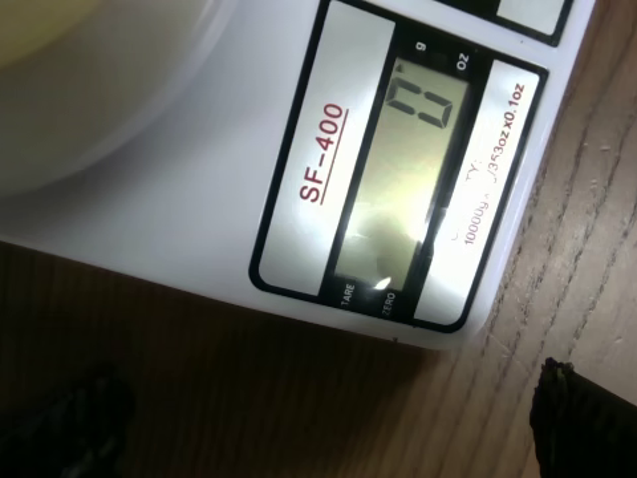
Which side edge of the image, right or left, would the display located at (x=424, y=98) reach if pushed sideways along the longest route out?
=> left
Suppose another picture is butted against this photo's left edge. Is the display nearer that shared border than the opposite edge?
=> no
